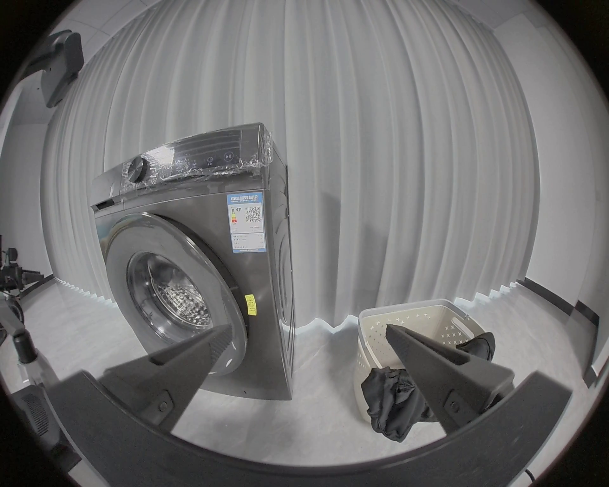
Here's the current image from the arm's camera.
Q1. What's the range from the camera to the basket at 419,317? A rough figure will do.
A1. 20 in

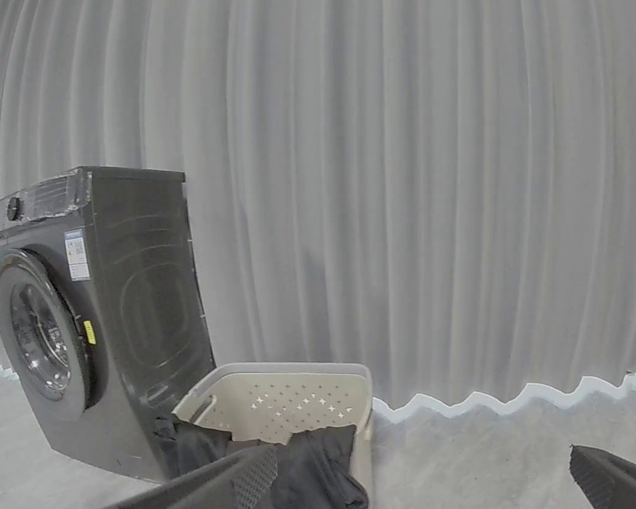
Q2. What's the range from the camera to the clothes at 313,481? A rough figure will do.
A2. 17 in

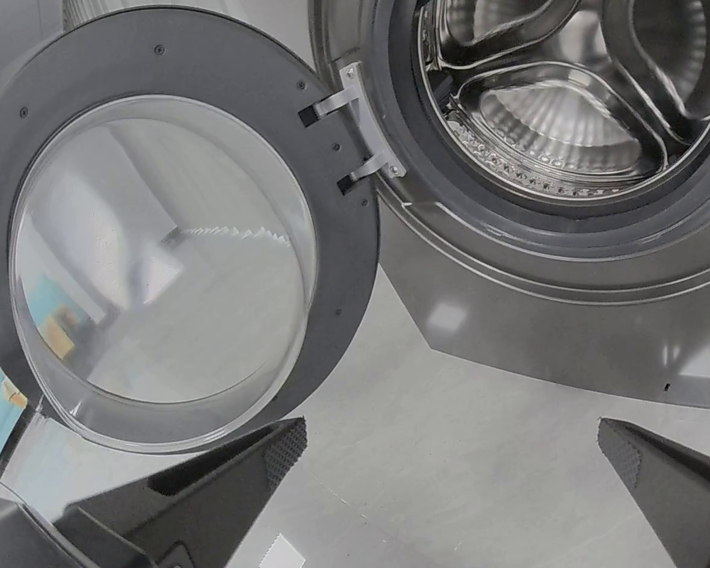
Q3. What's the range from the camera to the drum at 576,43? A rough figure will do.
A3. 11 in

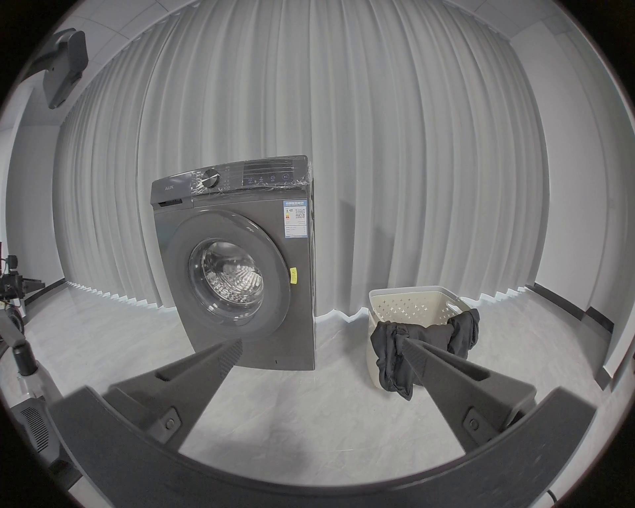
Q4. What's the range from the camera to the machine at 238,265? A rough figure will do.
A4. 25 in

